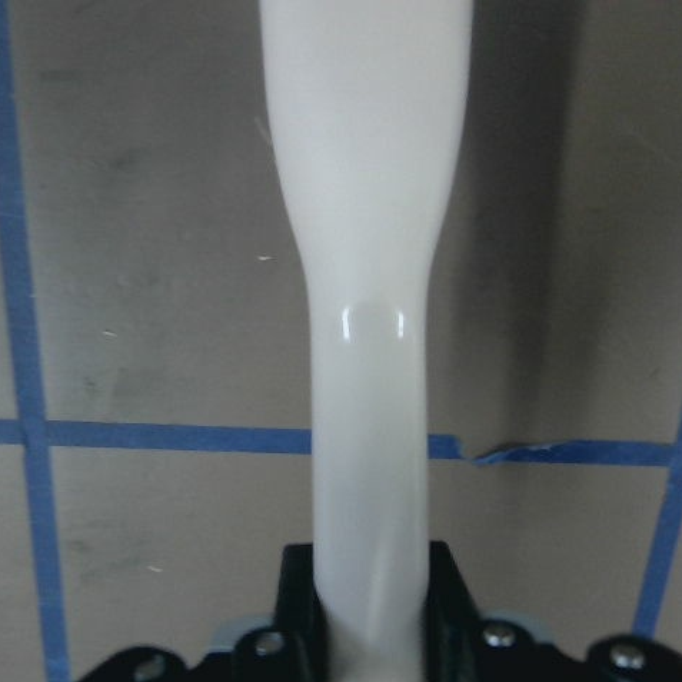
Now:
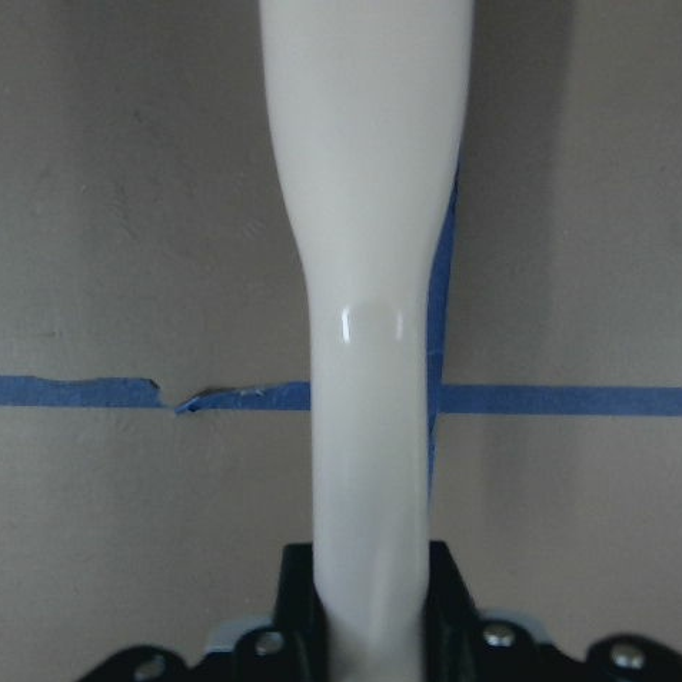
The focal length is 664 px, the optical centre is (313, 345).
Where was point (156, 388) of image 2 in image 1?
[457, 443]
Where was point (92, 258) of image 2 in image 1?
hidden
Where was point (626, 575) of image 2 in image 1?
out of view
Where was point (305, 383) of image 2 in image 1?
[586, 441]
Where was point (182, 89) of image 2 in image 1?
[522, 199]
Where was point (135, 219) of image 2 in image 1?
[464, 304]
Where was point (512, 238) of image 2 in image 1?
out of view
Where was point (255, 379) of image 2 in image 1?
[544, 437]
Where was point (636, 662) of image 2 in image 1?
on the gripper
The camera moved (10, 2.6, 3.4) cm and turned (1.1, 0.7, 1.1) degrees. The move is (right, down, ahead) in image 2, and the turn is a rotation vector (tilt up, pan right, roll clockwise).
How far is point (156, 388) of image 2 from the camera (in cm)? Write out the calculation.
Match in image 1: (457, 443)
Lens distortion: small
Without the rotation = (457, 443) rotated by (-1.1, -0.7, -1.1) degrees = (451, 453)
Shift in x = 451 − 156 = 295 px
Pixels from centre = 451 − 313 = 138 px
Depth = (focal length × move right − pixels from centre × move ahead) / shift = (664 × 10 − 138 × 3.4) / 295 = (6640 − 469.2) / 295 = 6170.8 / 295 = 20.9 cm
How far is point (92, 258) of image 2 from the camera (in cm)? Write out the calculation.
Match in image 1: hidden, so can't triangulate
Estimated depth ≈ 19.5 cm
